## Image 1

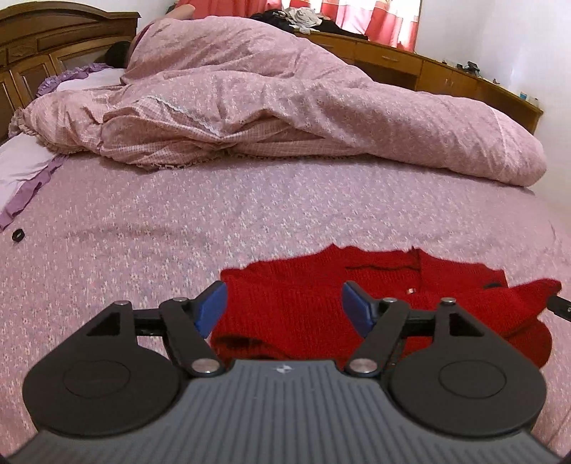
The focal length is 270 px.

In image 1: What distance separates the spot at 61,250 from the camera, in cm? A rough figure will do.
It's about 33 cm away.
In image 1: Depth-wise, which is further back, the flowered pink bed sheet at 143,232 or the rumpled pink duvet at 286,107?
It's the rumpled pink duvet.
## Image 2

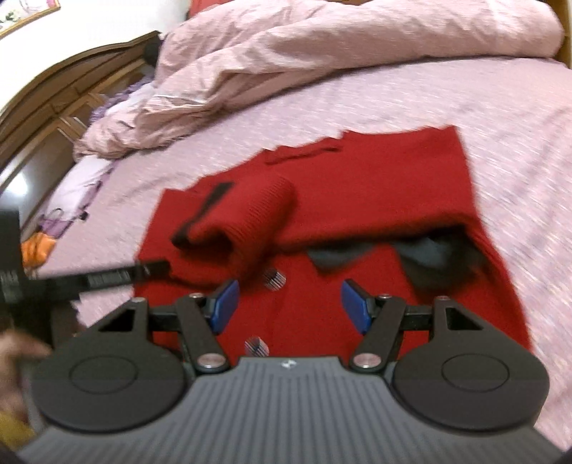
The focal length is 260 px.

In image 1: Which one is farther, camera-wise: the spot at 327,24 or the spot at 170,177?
The spot at 327,24 is the farther one.
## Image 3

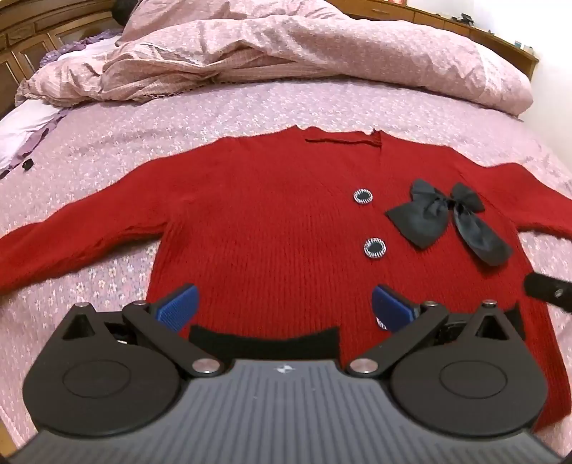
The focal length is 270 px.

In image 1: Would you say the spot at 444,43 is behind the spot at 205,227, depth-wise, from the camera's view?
yes
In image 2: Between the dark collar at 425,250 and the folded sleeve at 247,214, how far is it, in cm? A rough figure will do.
Roughly 17 cm in a straight line.
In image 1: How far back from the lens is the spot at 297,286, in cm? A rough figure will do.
It's roughly 32 cm from the lens.
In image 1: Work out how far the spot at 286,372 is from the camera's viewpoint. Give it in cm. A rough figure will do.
Looks like 6 cm.
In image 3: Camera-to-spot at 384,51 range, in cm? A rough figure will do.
I'd say 54 cm.
